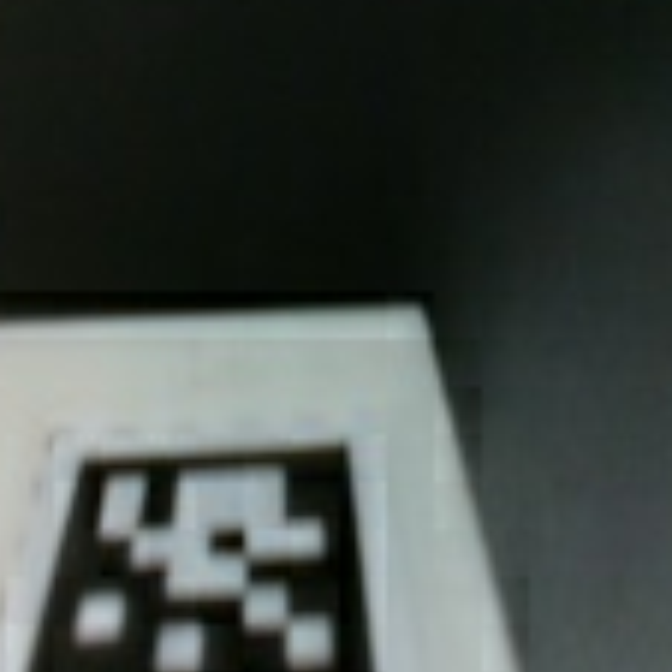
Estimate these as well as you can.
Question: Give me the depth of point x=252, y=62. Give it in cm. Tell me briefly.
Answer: It's about 9.5 cm away.

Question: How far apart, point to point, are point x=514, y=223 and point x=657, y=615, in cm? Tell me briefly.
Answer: It comes to 3.2 cm.

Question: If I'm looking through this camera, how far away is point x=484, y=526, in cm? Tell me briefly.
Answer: About 10.6 cm from the camera.

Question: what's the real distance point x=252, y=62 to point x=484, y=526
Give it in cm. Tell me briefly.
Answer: Roughly 3.9 cm in a straight line.

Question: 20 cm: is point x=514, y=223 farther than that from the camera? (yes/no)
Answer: No

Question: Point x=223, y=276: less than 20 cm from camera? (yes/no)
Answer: Yes

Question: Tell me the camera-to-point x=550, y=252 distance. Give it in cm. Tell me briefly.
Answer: Close to 10.1 cm.

